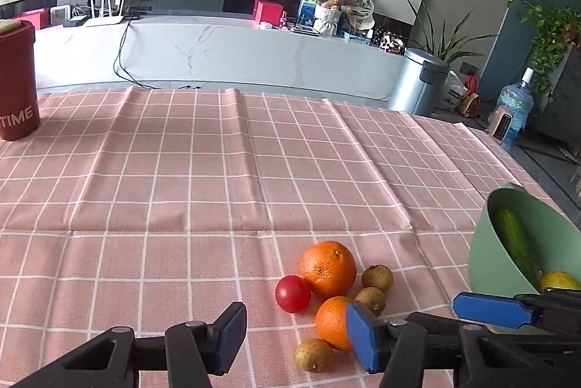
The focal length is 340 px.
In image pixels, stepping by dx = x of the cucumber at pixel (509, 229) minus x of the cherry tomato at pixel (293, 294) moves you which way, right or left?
right
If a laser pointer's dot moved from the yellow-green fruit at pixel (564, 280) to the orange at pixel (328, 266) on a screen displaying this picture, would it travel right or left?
left
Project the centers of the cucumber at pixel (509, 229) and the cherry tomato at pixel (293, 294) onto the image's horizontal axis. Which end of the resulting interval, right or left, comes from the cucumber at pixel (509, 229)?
right
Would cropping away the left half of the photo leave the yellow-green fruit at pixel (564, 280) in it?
yes
